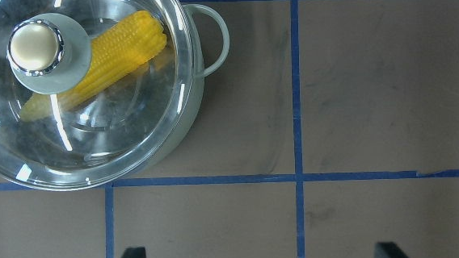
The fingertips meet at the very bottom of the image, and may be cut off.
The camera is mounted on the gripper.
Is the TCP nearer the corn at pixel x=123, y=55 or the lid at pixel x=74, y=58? Closest is the lid.
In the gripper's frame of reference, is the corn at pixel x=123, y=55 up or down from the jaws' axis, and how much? Move 9.9 cm up.
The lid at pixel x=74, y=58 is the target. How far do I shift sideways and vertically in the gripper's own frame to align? Go 14.1 cm left and 9.1 cm up.
